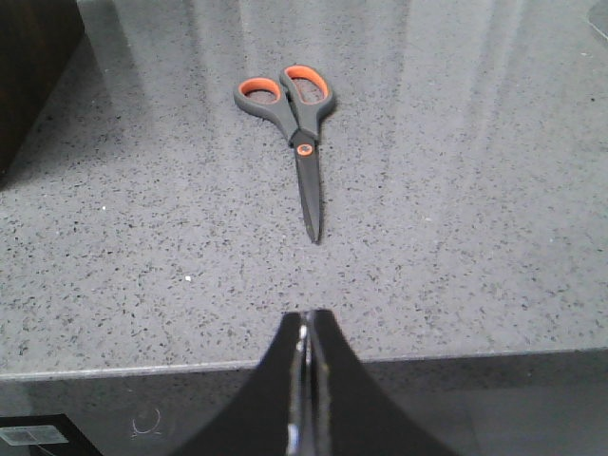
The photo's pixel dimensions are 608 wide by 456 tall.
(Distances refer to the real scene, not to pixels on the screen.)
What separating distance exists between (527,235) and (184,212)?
20.8 centimetres

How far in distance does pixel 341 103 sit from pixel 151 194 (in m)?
0.170

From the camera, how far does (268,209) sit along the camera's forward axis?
0.296 meters

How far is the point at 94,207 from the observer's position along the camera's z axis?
299 millimetres

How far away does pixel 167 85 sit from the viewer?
40.7cm

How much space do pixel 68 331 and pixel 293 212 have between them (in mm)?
139

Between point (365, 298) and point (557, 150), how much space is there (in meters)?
0.192

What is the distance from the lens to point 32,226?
288mm

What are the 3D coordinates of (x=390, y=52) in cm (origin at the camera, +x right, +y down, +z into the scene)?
(7.9, -15.8, 44.5)

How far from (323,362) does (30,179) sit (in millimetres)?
306

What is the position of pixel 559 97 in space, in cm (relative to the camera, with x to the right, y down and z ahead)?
(20.4, -9.8, 38.2)

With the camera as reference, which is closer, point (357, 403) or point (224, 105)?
point (357, 403)

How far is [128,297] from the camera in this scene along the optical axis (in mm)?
249

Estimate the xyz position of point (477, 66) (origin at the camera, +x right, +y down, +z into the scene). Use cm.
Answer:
(15.3, -13.7, 42.1)

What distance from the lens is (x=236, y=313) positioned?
241mm

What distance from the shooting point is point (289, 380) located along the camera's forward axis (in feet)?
0.269

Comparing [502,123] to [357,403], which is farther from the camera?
[502,123]

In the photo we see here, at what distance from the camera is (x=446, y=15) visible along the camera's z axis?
0.502 meters

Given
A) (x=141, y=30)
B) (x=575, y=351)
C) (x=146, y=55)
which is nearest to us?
(x=575, y=351)

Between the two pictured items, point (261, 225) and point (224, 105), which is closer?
point (261, 225)

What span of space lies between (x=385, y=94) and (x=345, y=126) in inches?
2.30

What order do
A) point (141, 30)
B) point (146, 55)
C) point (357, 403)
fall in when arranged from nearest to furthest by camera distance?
point (357, 403)
point (146, 55)
point (141, 30)

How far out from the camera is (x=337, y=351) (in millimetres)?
92
